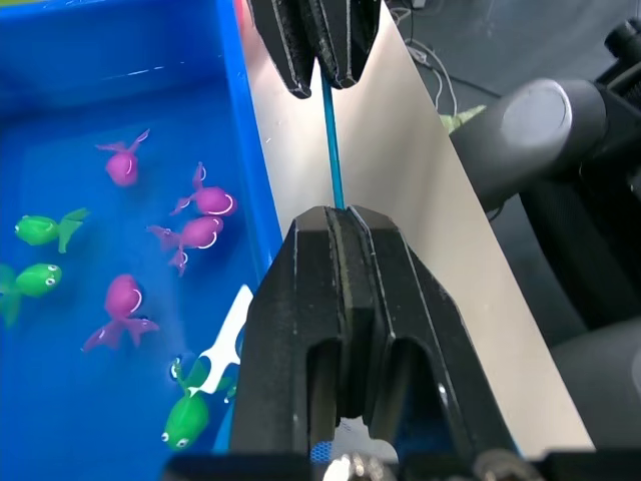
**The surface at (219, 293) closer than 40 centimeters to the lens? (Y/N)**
Y

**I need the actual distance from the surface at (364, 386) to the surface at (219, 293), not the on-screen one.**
about 15.3 centimeters

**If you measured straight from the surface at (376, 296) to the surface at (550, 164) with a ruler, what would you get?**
about 38.6 centimeters

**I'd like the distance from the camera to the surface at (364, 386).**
about 6.4 centimeters

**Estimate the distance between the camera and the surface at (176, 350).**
about 19.3 centimeters

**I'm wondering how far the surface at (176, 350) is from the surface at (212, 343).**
about 1.8 centimeters

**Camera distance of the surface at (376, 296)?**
about 6.2 centimeters

